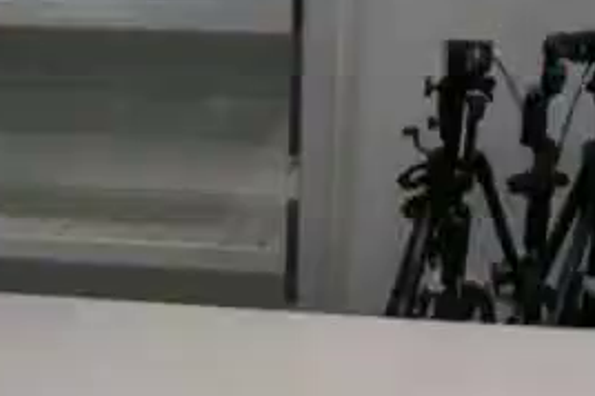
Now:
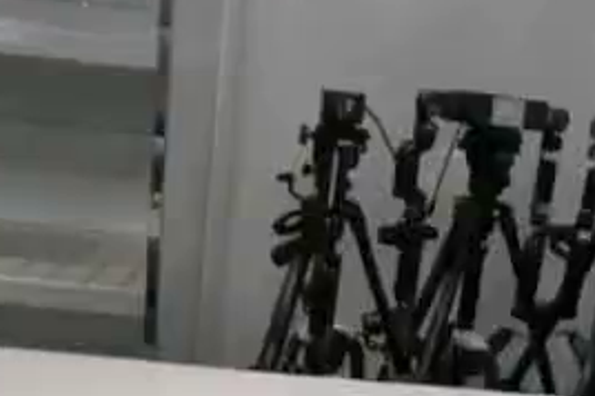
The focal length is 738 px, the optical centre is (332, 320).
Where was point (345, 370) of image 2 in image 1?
[475, 319]
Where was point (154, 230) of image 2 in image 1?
[292, 191]
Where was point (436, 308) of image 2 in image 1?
[565, 256]
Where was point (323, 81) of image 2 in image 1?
[445, 34]
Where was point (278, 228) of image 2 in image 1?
[403, 182]
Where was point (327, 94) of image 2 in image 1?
[452, 45]
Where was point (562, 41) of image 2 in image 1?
out of view
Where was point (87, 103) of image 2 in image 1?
[214, 71]
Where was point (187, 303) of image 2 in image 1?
[315, 261]
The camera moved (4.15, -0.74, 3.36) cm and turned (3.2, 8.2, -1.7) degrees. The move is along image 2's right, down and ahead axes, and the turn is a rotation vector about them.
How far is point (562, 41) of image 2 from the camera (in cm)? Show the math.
Match in image 1: out of view, so can't triangulate
Depth by eye ≈ 159.8 cm
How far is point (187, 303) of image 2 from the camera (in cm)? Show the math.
Match in image 1: (315, 261)
Lens distortion: small
Without the rotation = (315, 261) rotated by (-3.2, -8.2, 1.7) degrees = (210, 300)
Parallax in x = 210 − 187 = 23 px
Pixels from centre = 210 − 332 = -122 px
Depth = (focal length × move right − pixels from centre × move ahead) ÷ parallax = (738 × 4.15 − (-122) × 3.36) ÷ 23 = (3062.7 − (-409.92)) ÷ 23 = 3472.62 ÷ 23 = 151.0 cm
